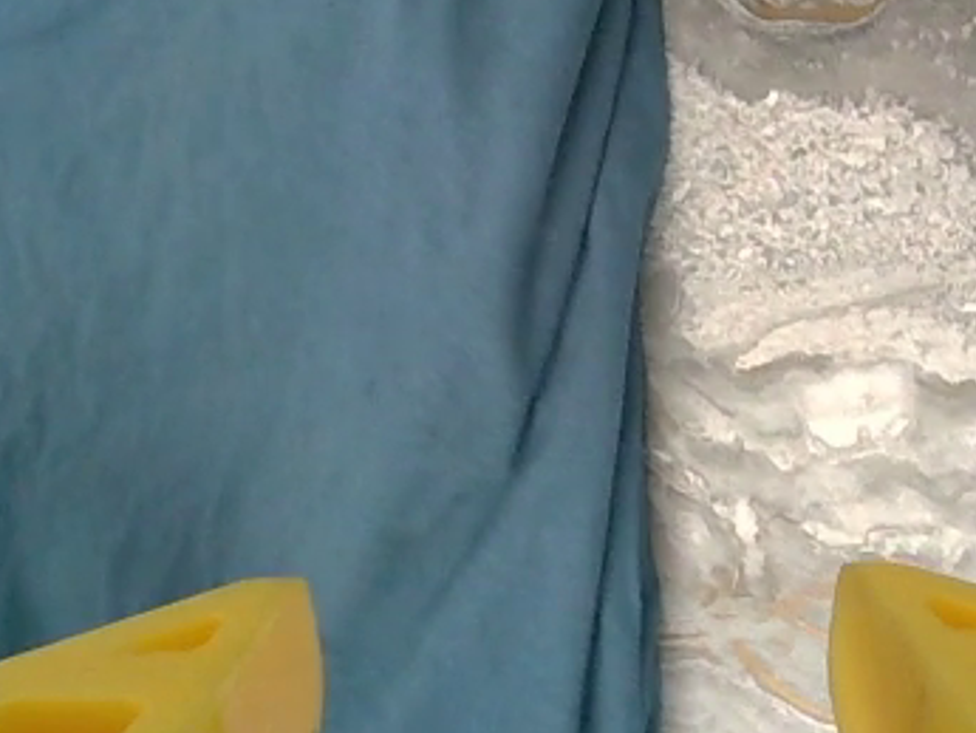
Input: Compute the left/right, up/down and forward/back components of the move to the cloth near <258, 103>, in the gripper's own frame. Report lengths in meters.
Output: 0.084 m to the left / 0.033 m down / 0.218 m forward.
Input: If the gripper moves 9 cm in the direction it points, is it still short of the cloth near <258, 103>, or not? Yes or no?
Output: Yes.
